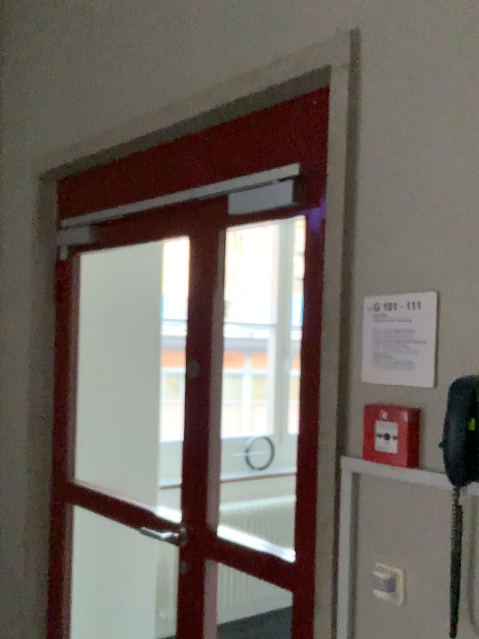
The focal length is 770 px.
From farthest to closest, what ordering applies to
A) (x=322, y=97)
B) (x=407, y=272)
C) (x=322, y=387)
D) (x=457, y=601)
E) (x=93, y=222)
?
(x=93, y=222)
(x=322, y=97)
(x=322, y=387)
(x=407, y=272)
(x=457, y=601)

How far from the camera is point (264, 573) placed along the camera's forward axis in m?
2.14

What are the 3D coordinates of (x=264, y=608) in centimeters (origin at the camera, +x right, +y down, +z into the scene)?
(15, 170, 447)

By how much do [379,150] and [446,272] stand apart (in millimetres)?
358

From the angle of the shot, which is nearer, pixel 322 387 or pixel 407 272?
pixel 407 272

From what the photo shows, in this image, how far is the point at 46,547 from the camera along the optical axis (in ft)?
10.6

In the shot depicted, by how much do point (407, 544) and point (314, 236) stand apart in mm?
785

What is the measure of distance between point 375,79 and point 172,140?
93 centimetres

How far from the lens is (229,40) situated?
7.65ft

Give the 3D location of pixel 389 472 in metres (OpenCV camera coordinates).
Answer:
(0.34, 0.35, 1.75)

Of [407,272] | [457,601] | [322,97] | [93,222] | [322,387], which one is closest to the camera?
[457,601]

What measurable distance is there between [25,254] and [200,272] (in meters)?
1.28

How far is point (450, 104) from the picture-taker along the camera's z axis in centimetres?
169

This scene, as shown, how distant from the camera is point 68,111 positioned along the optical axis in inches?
122

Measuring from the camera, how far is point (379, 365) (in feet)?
5.93

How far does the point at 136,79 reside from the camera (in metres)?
2.71

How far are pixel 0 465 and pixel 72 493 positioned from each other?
0.64 m

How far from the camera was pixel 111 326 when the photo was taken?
376cm

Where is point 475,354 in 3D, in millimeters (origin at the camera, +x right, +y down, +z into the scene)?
(495, 74, 1627)

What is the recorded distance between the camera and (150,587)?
3.82 meters

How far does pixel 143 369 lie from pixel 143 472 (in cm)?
52
